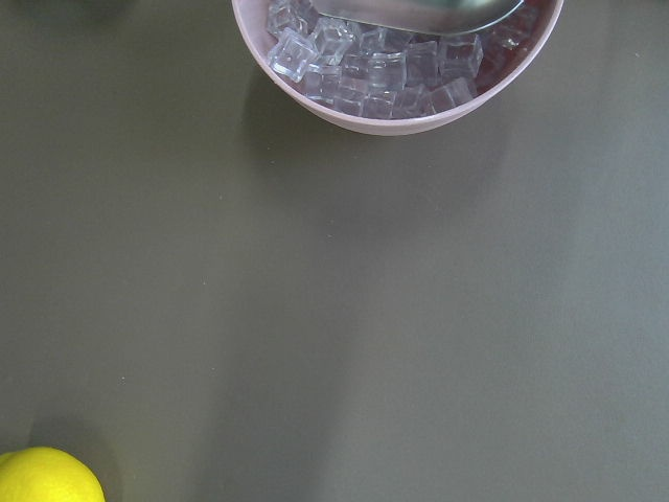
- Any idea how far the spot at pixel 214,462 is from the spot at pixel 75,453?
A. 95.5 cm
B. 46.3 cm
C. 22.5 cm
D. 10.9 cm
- D
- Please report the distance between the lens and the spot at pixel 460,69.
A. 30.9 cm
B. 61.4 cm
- A
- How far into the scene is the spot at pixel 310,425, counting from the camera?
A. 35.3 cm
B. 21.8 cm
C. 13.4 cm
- A
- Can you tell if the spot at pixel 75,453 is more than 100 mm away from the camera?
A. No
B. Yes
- B
